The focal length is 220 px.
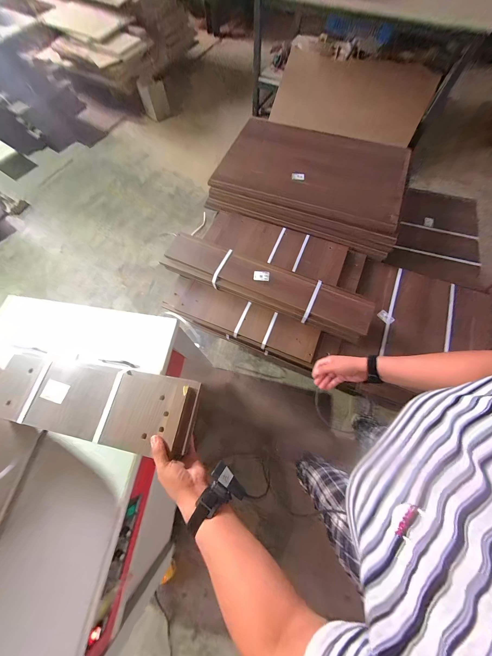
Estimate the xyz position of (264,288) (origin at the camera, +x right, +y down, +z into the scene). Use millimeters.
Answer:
(73, -155, 851)

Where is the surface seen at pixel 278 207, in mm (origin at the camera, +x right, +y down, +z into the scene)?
(156, -582, 1046)

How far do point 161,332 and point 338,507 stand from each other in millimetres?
619

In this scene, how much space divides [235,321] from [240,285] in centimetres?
31.9

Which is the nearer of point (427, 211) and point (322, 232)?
point (322, 232)

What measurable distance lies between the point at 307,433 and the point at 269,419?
213 millimetres

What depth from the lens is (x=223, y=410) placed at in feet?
3.878

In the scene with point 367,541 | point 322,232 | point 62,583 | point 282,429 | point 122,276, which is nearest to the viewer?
point 367,541

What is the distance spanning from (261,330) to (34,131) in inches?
98.82

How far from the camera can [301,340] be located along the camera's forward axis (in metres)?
0.836

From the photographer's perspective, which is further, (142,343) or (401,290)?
(401,290)

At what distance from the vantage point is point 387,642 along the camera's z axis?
138 millimetres

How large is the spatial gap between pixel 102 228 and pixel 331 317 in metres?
1.897

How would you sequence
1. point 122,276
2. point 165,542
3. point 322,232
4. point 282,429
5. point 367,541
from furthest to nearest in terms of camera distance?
point 122,276 > point 282,429 > point 322,232 > point 165,542 > point 367,541

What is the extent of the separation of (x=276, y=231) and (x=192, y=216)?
0.979 m

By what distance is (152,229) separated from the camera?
1593 millimetres

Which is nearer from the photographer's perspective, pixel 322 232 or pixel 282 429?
pixel 322 232

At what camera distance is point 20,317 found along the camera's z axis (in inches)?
25.07

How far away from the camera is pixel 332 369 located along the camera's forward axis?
549 millimetres

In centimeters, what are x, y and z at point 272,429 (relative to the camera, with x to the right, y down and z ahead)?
(14.2, 54.9, 117.4)

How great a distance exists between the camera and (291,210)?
103.4 centimetres

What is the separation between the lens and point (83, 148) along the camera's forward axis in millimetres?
1941

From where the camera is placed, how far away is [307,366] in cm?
82.3
